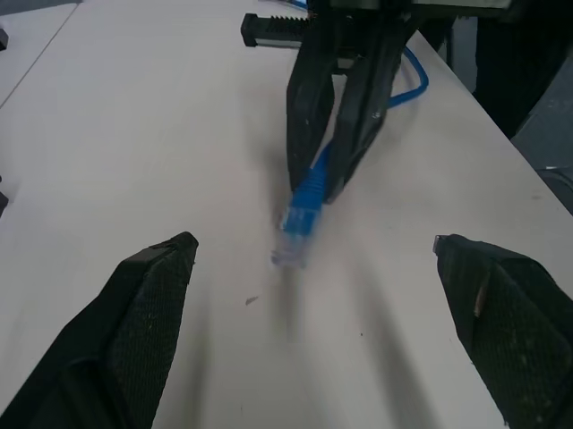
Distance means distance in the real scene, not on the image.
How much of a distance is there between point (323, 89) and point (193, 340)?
12.2cm

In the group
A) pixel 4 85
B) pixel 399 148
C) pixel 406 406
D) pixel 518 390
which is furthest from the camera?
pixel 4 85

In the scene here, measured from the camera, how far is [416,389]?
0.137 m

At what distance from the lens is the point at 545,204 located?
7.71 inches

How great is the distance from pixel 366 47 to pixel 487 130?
0.149m

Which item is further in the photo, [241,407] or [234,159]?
[234,159]

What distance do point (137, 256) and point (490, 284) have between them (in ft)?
0.256

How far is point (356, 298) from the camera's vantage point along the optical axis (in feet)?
0.535

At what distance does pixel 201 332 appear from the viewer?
0.161 m

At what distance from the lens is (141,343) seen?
6.7 cm

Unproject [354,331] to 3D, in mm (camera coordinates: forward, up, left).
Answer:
(154, -50, -30)

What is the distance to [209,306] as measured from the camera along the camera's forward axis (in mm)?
168

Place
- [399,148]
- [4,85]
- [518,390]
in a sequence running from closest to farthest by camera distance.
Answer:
[518,390]
[399,148]
[4,85]

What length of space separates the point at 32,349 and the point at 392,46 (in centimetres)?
20.9

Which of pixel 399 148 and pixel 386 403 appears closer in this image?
pixel 386 403

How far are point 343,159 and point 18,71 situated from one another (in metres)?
0.403

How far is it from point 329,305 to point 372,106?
89mm

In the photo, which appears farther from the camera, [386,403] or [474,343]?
[386,403]

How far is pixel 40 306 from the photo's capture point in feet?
0.596

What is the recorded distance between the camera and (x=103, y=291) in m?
0.068

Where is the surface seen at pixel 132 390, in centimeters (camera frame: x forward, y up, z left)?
(6.3, -3.1, 2.8)

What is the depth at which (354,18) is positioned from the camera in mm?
141

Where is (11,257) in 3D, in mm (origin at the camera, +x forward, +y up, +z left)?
(204, -24, 161)
